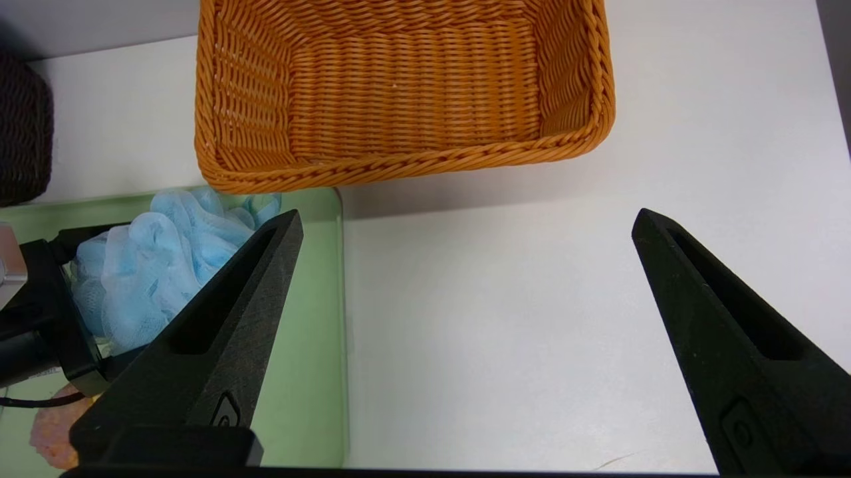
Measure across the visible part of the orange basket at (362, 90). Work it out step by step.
Real span ~ 29.7 cm
Edges: (196, 96), (613, 96)
Apparent span = 613 - 196 = 417 px
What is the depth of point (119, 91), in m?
0.445
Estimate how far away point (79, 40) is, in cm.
43.8
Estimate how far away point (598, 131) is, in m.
0.274
